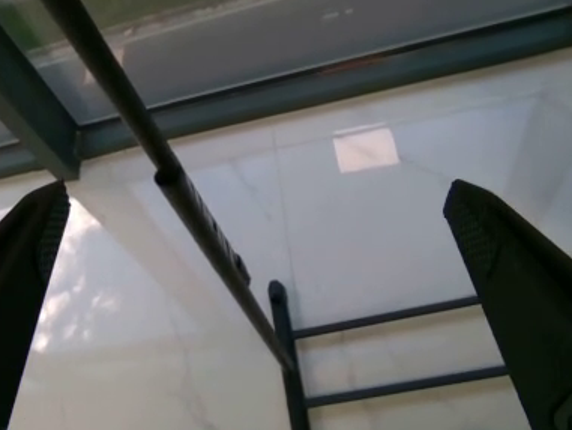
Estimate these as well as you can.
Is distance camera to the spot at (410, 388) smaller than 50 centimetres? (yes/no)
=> no
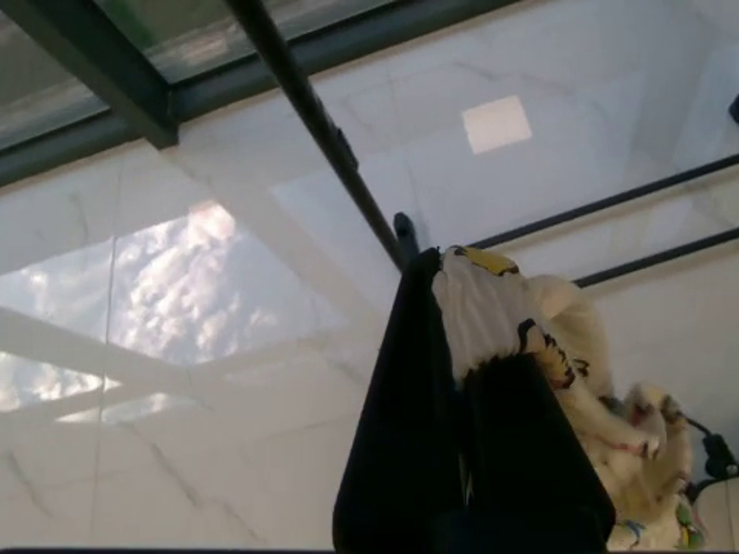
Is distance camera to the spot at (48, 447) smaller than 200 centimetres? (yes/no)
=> yes
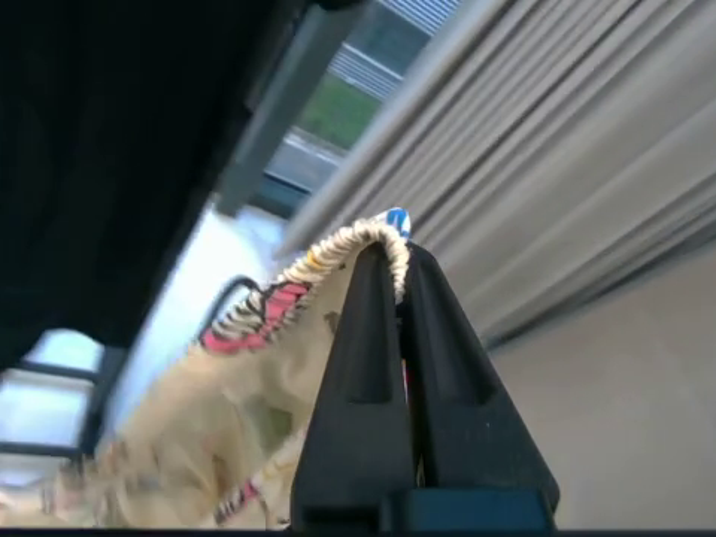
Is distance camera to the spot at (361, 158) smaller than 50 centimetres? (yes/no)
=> no
